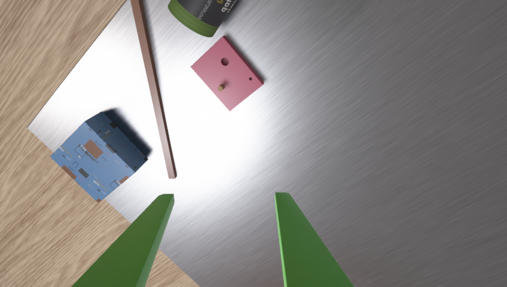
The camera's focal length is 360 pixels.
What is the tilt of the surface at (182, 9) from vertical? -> 77 degrees.
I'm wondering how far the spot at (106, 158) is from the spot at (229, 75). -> 22 centimetres.
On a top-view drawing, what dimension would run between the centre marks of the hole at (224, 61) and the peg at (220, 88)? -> 3 centimetres.
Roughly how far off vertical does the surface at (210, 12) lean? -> 53 degrees.
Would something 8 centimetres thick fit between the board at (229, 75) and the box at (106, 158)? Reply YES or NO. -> YES.
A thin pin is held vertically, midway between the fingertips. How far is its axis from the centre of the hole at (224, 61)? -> 10 centimetres.
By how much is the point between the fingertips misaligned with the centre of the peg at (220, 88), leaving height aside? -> 12 centimetres.
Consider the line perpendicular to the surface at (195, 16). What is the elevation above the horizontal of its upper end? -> 74 degrees.
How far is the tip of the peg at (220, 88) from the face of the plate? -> 1 centimetre.
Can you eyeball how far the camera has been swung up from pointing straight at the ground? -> 27 degrees.
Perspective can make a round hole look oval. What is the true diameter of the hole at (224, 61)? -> 1 centimetre.
